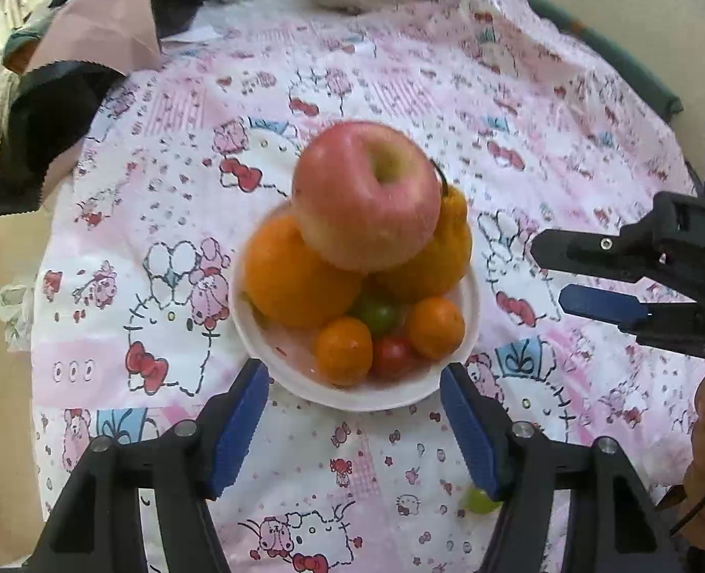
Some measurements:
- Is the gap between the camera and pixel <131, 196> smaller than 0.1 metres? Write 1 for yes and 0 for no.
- 0
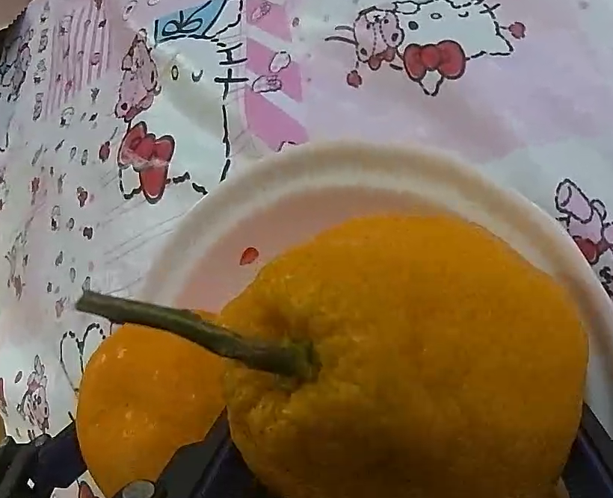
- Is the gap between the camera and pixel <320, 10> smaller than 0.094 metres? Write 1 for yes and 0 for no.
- 0
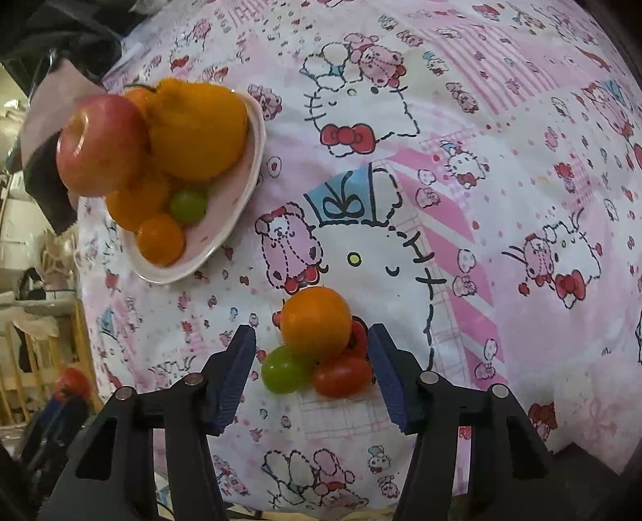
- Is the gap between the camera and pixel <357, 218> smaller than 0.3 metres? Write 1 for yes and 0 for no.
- 1
